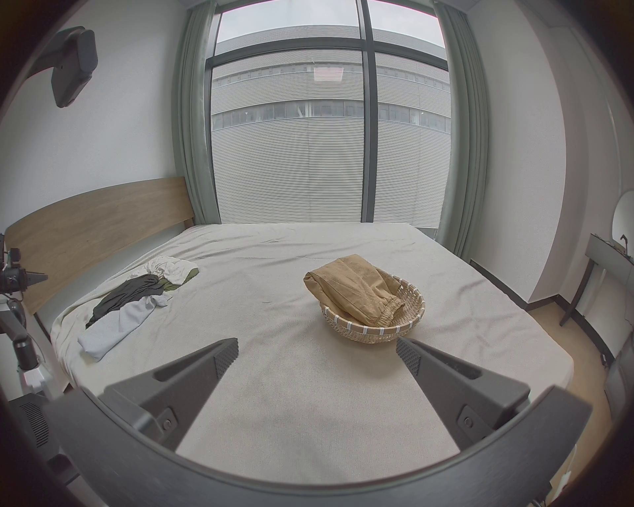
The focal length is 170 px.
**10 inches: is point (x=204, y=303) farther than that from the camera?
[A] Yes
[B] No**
[A]

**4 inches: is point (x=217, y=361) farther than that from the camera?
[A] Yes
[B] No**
[B]

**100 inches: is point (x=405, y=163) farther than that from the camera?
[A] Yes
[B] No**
[B]

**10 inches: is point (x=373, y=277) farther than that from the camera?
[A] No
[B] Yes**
[B]

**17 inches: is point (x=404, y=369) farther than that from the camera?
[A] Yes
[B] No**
[B]

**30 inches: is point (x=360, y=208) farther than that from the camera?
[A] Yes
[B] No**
[A]

